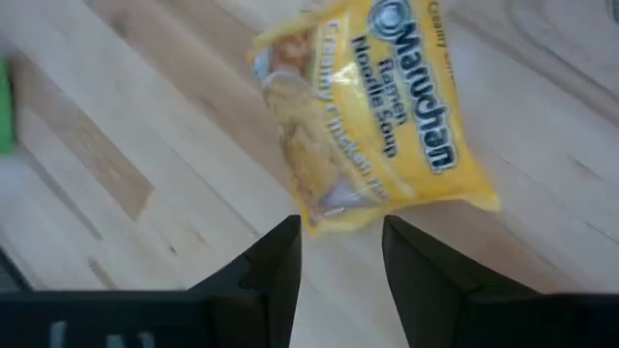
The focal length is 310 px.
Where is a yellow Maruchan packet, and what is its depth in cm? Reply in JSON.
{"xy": [351, 64], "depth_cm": 17.4}
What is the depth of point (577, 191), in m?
0.18
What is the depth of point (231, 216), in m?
0.26
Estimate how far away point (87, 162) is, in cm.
31.6
